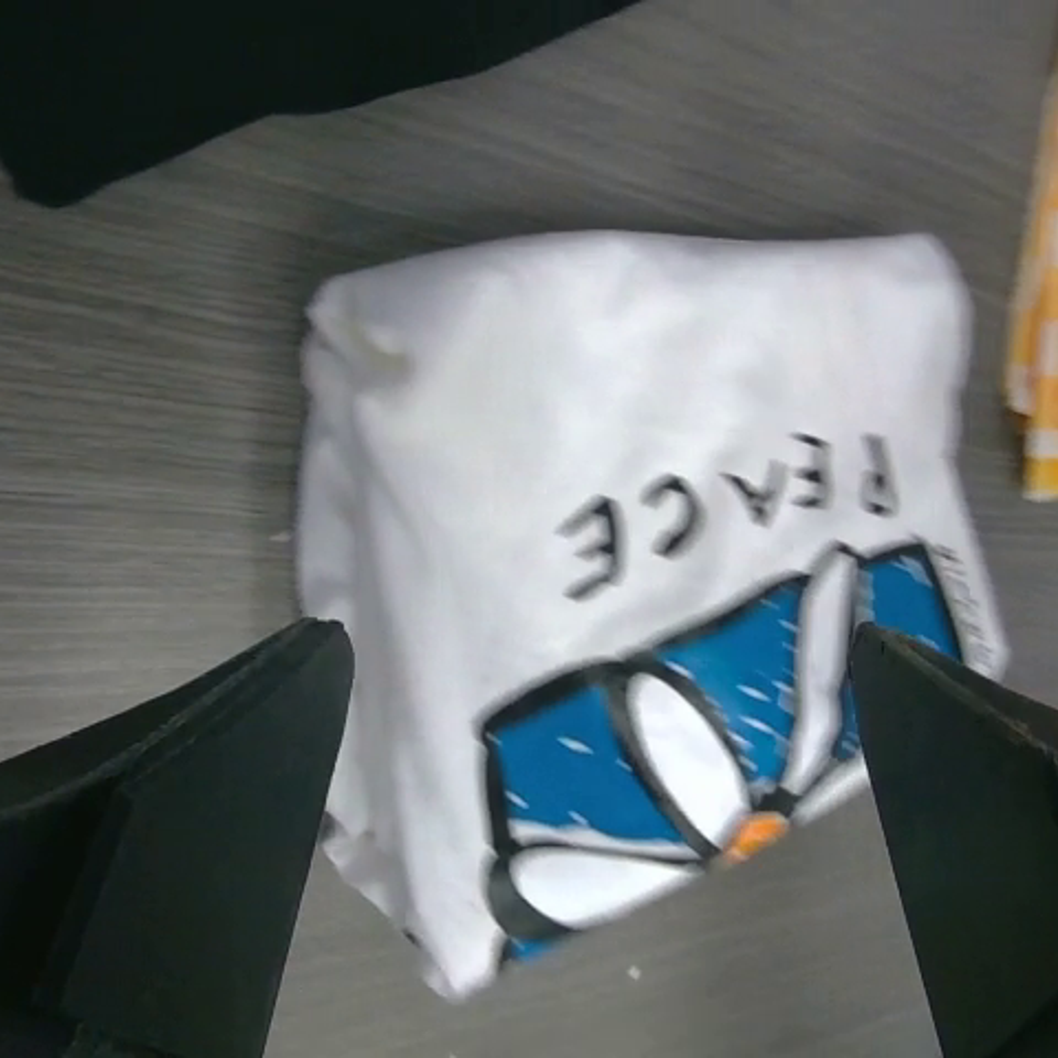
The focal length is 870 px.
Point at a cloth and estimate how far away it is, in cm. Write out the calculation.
Position in the image: (620, 479)
Edges: (609, 234), (679, 885)
Span in pixels = sqrt((679 - 609)^2 + (885 - 234)^2) = 655 px
Physical span ≈ 19.3 cm
Distance from the camera = focal length * physical span / span in pixels = 870 * 19.3 / 655 = 25.6 cm
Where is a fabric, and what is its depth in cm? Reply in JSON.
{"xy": [91, 93], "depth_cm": 16.8}
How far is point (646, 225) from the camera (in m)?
0.289
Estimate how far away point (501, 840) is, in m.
0.225
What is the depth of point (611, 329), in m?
0.238
